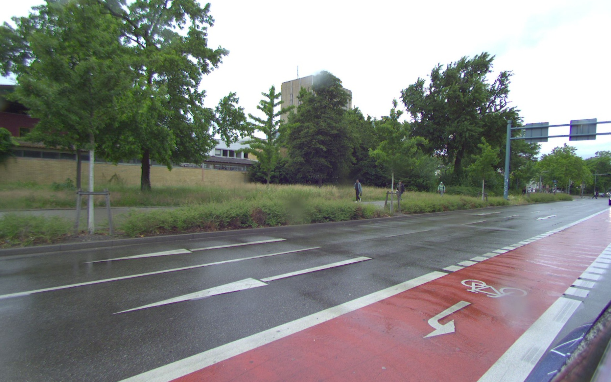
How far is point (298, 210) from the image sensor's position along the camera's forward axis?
40.1 ft

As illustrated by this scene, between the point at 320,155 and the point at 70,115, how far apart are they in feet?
75.0

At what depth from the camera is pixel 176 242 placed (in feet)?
28.0

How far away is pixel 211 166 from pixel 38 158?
13793 mm

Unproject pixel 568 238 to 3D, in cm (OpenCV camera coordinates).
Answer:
(831, 143, 1050)

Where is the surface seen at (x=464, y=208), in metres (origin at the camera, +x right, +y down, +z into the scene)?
(11.04, 1.19, 22.87)

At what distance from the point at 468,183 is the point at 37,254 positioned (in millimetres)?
43745

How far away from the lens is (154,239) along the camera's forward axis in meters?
8.38

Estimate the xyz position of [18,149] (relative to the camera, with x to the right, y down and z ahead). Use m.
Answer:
(-19.14, -2.66, 21.36)

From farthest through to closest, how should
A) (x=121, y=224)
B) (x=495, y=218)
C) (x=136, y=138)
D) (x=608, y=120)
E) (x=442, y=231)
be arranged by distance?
(x=608, y=120) → (x=495, y=218) → (x=136, y=138) → (x=442, y=231) → (x=121, y=224)

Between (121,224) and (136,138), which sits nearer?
(121,224)

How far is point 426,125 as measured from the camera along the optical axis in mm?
43580

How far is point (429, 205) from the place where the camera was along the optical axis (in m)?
19.4

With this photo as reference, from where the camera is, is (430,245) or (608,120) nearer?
(430,245)

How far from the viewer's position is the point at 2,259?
6.14 m

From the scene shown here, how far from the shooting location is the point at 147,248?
296 inches

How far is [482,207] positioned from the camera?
81.3 feet

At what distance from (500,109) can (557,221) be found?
33908 mm

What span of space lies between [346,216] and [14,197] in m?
13.1

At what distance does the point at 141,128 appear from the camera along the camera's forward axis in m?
12.5

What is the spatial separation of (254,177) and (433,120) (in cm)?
2620

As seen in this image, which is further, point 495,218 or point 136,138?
point 495,218

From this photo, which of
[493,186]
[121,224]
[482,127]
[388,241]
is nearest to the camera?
[121,224]
